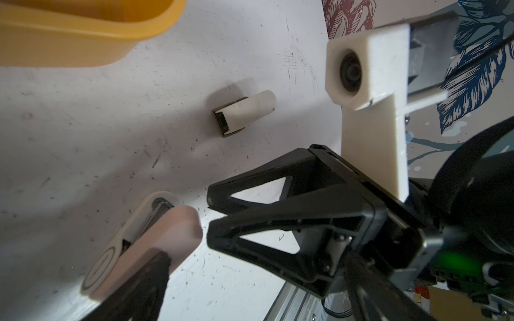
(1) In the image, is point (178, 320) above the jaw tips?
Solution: No.
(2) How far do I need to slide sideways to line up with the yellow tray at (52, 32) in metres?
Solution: 0.067 m to the left.
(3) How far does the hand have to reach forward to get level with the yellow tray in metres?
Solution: 0.011 m.
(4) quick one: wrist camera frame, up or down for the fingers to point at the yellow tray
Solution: Up.
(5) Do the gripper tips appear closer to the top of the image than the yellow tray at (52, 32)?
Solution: No.
